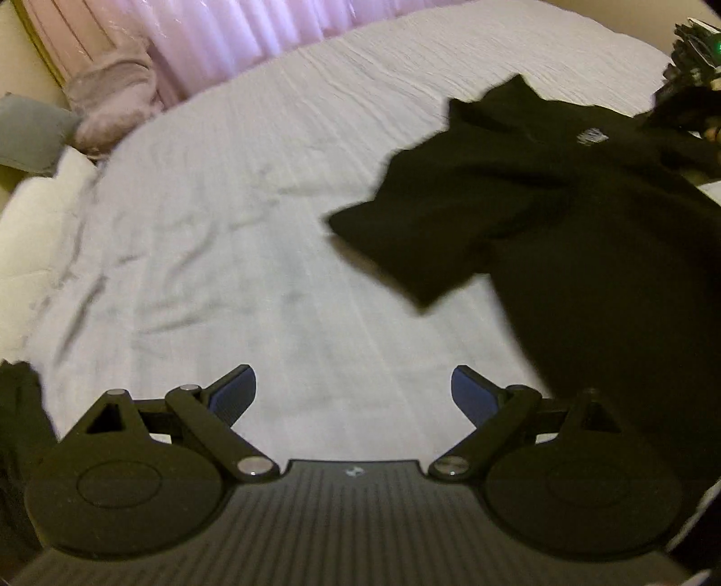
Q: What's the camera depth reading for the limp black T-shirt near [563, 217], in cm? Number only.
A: 33.6
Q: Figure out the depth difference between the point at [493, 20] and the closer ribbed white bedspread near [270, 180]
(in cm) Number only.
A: 28.5
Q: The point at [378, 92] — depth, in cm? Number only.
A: 61.8
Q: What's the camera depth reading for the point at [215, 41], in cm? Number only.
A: 118.5
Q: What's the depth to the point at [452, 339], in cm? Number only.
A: 29.7
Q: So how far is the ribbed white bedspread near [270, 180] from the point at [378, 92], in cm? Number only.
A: 31.6
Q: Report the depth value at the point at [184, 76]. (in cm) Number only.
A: 126.2
